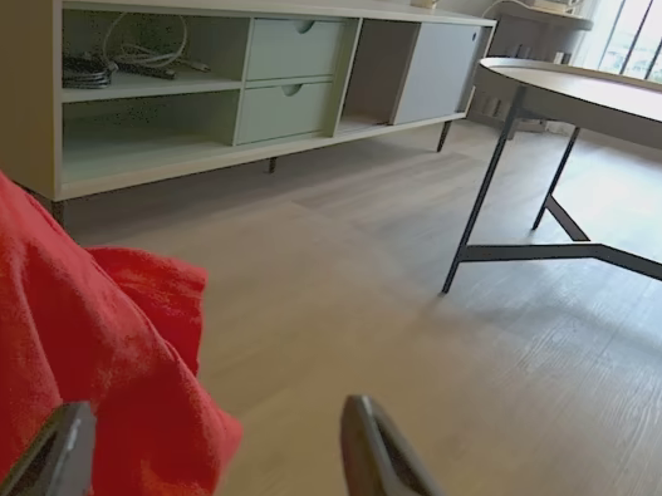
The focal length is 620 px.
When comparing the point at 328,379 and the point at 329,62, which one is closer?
the point at 328,379

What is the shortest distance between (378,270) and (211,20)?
2.345ft

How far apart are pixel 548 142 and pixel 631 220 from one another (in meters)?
1.025

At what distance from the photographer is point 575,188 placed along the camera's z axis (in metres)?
2.507

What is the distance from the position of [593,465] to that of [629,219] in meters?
1.448

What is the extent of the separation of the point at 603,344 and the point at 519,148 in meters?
1.682

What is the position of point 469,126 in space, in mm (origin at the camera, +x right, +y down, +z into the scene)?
(640, -574, 3246)

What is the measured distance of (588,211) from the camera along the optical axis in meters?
2.253

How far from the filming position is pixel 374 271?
4.937 feet

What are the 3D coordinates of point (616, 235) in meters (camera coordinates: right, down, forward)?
(0.836, -0.029, 2.065)

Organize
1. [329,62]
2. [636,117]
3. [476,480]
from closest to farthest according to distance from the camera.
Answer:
[476,480], [636,117], [329,62]

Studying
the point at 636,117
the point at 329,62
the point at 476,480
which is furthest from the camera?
the point at 329,62

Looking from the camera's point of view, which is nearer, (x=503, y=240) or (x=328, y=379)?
(x=328, y=379)

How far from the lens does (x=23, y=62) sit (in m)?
1.101

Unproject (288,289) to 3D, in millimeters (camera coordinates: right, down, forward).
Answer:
(-93, 89, 1346)

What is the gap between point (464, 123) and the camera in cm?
328.0

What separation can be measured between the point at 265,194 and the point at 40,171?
79.7 cm

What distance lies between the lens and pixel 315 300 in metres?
1.315

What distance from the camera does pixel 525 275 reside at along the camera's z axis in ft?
5.450

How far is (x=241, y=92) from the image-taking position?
5.052 ft

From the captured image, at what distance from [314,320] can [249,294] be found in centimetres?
15.1

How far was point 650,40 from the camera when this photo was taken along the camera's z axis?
3385mm
